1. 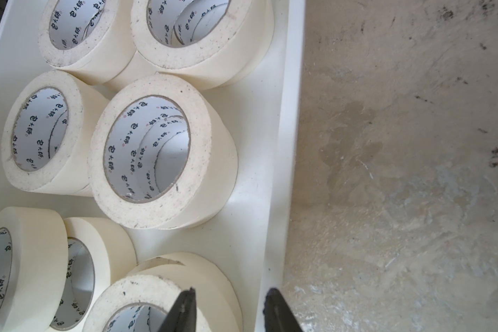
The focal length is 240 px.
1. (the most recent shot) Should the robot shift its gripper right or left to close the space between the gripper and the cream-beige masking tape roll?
left
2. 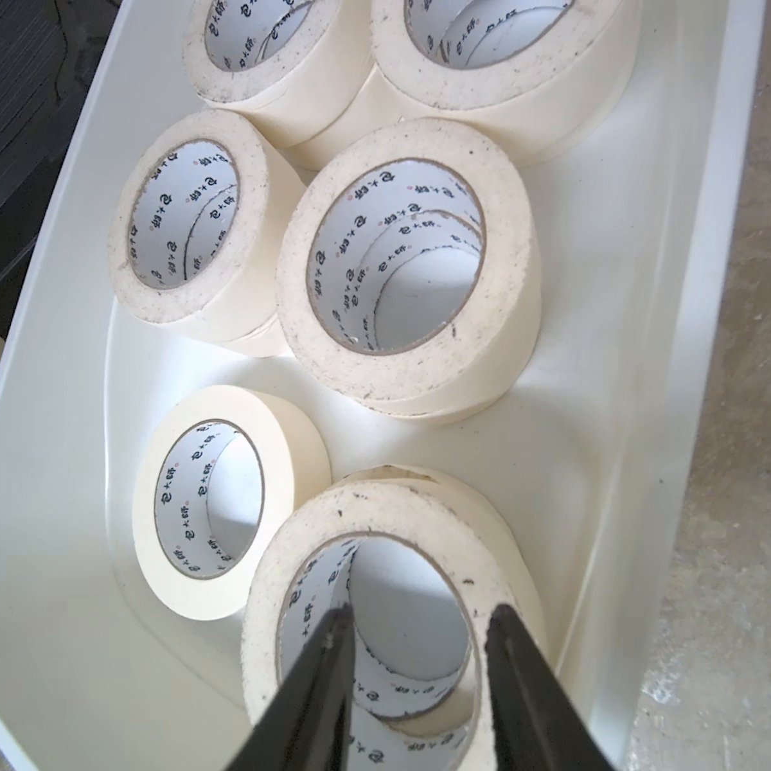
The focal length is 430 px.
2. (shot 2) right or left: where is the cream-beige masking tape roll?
left
